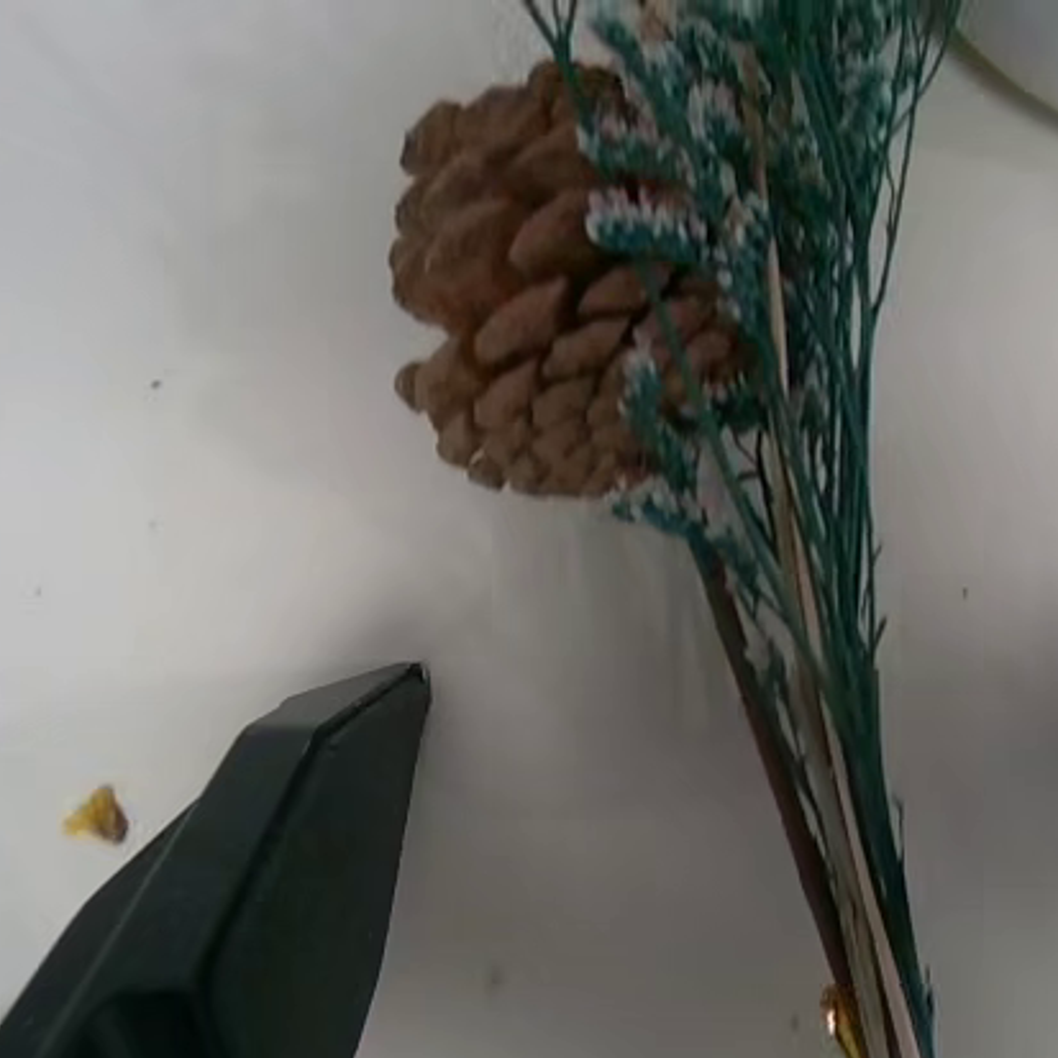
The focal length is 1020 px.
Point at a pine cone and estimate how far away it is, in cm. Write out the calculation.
Location: (493, 257)
Edge pixels: (431, 109), (582, 496)
Size in the image = sqrt((582 - 431)**2 + (496 - 109)**2) = 415 px
Real size ~ 3.8 cm
Distance from the camera = focal length * real size / size in the image = 1020 * 3.8 / 415 = 9.3 cm
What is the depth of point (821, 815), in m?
0.098
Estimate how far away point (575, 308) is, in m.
0.089
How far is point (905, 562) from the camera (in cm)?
10.8
